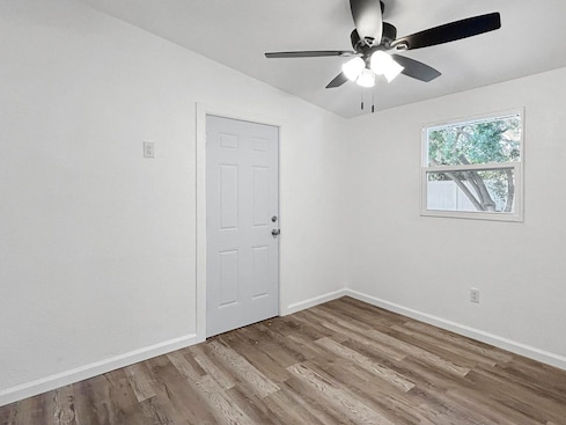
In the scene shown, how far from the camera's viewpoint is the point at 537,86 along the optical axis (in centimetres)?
230

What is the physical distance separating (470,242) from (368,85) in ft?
6.12

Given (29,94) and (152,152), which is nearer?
(29,94)

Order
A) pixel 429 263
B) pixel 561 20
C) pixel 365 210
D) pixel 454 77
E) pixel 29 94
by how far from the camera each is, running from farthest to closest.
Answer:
pixel 365 210, pixel 429 263, pixel 454 77, pixel 29 94, pixel 561 20

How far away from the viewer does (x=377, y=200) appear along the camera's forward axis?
3623mm

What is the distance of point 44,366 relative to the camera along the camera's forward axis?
2.27 metres

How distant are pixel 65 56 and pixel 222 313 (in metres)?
2.42

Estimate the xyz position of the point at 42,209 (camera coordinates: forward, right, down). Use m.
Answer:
(2.24, -1.62, -0.03)

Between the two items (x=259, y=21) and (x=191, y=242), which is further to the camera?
(x=191, y=242)

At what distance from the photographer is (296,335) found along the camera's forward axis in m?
2.99

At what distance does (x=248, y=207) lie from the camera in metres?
3.21

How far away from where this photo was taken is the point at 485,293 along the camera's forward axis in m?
2.68

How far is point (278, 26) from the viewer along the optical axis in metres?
2.28

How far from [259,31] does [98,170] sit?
5.29 feet

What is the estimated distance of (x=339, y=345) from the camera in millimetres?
2751

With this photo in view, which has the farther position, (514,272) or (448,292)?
(448,292)

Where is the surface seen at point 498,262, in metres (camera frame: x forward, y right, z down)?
(2.60, 1.92, 0.44)

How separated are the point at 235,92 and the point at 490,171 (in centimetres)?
251

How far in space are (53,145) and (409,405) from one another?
2930 millimetres

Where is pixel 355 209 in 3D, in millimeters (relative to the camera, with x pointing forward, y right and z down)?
(3908, 954, -50)

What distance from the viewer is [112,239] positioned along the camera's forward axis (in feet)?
8.19

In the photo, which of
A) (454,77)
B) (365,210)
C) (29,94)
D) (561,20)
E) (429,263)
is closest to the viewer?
(561,20)

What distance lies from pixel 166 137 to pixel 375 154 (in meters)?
2.30
